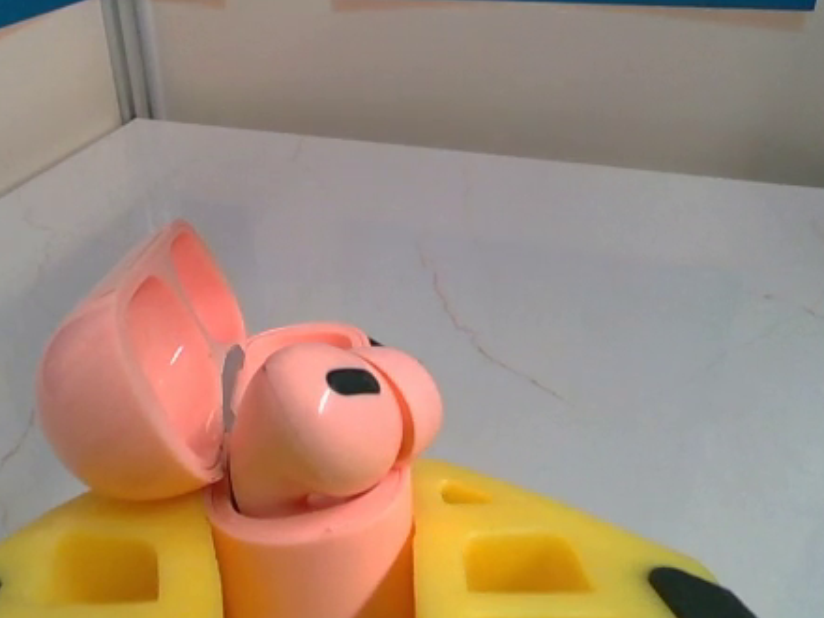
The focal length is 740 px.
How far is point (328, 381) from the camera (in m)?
0.068
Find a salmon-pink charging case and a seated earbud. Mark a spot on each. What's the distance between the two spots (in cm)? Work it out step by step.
Salmon-pink charging case: pixel (132, 367), depth ≈ 6.9 cm
Seated earbud: pixel (319, 427), depth ≈ 6.5 cm
Difference in the image plane ≈ 1.8 cm
Depth difference = 6.9 − 6.5 = 0.4 cm
Distance = √(difference in the image plane² + depth difference²) = √(1.8² + 0.4²) = 1.8 cm
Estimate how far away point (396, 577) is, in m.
0.071
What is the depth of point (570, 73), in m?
0.674
